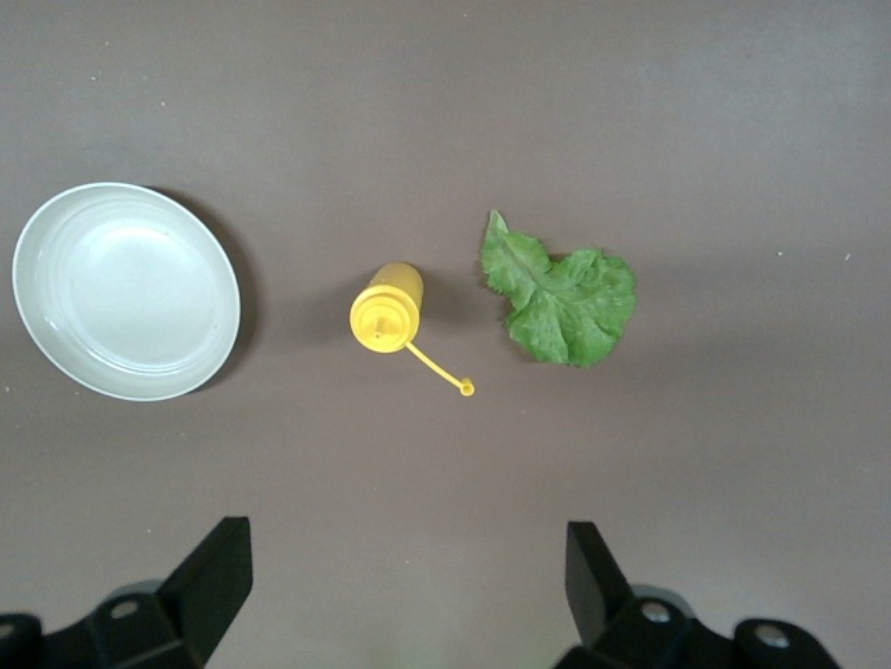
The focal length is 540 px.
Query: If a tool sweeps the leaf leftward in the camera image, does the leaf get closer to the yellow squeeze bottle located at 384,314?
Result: yes
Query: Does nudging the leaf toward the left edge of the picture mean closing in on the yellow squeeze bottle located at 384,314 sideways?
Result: yes
